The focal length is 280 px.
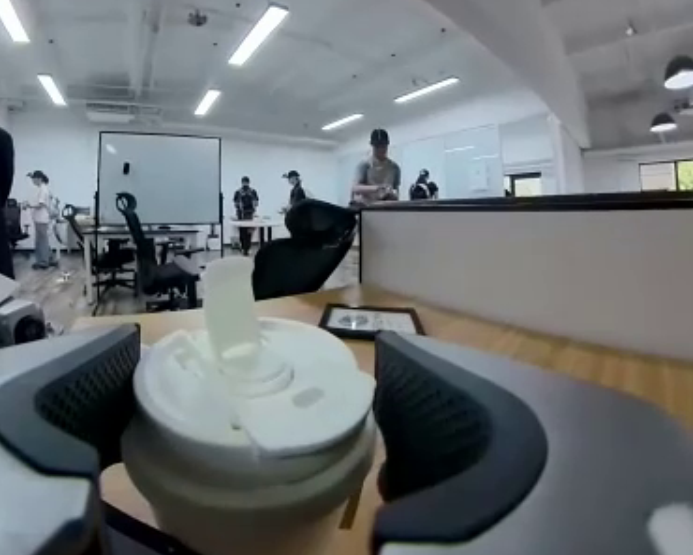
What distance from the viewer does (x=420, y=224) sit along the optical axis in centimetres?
77.8

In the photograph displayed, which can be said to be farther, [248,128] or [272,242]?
[248,128]

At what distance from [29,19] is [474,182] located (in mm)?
7281

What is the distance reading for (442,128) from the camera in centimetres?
512.8

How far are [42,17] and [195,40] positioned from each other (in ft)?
7.274

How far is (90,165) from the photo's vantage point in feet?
12.062

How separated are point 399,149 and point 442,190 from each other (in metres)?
1.329

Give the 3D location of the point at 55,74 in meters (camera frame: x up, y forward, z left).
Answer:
(3.168, 2.201, 4.653)

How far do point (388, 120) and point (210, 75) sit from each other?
3.879 m

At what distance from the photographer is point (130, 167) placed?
1.919m

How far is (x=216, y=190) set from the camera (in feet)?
8.273

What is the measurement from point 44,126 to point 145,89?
2305 millimetres

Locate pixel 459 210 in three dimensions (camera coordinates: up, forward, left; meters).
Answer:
(0.147, 0.687, -0.275)

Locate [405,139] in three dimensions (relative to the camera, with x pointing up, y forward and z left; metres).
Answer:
(2.778, 5.659, -1.363)

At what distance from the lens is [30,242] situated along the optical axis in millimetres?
3269

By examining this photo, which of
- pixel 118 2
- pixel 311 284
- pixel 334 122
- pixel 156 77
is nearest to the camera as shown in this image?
pixel 311 284

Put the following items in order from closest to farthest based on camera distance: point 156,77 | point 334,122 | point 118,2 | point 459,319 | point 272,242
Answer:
1. point 459,319
2. point 272,242
3. point 118,2
4. point 156,77
5. point 334,122

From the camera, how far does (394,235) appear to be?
85.4 centimetres

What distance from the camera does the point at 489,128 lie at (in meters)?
4.599

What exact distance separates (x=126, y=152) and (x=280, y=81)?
3898 mm

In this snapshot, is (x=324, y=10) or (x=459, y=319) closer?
(x=459, y=319)

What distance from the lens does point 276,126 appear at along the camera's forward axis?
5367 mm
